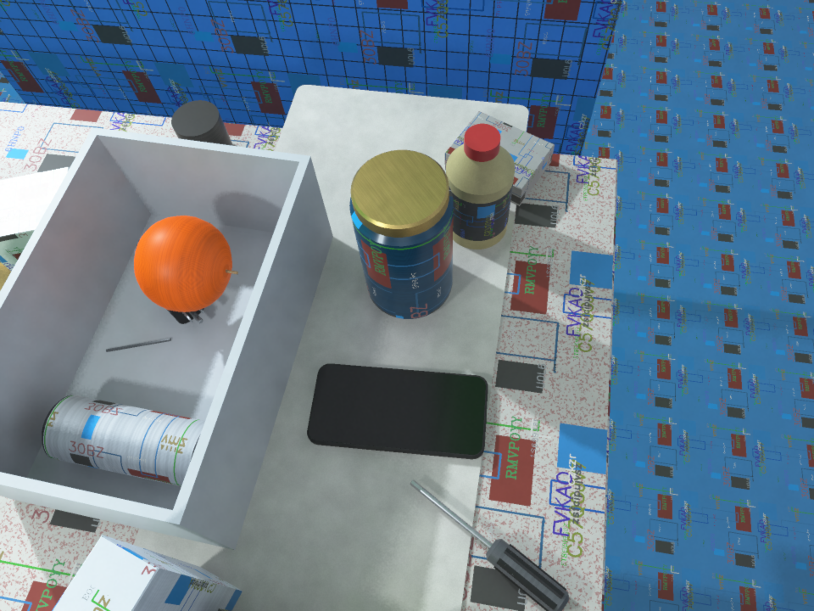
- What depth does the camera see the bottle near (480, 187) at? Answer in a sentence.
- The photo places the bottle near (480, 187) at a depth of 21.7 inches.
- How far is it from the bottle near (480, 187) over to the phone near (399, 411)? Answer in a sentence.
- In the real scene, the bottle near (480, 187) and the phone near (399, 411) are separated by 7.9 inches, point to point.
- Farther one, the phone near (399, 411) or the spot at pixel (680, 165)? Answer in a sentence.
- Comparing how far the phone near (399, 411) and the spot at pixel (680, 165) are from the camera, the farther is the spot at pixel (680, 165).
- Which has the larger distance to the camera, the jar near (404, 232) or the spot at pixel (503, 223)? Answer in a sentence.
- In terms of distance to the camera, between the jar near (404, 232) and the spot at pixel (503, 223) the larger belongs to the spot at pixel (503, 223).
- distance camera the spot at pixel (36, 261)
Tell me briefly.
- The depth of the spot at pixel (36, 261) is 20.4 inches.
- the spot at pixel (94, 590) or the spot at pixel (581, 145) nearer to camera
Answer in a sentence.
- Between the spot at pixel (581, 145) and the spot at pixel (94, 590), the nearer to the camera turns out to be the spot at pixel (94, 590).
